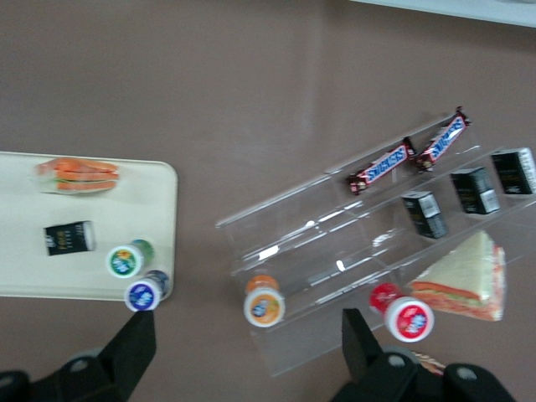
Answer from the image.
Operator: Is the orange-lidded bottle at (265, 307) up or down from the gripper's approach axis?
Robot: down
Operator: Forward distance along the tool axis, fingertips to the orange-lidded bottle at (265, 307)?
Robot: 0.285 metres
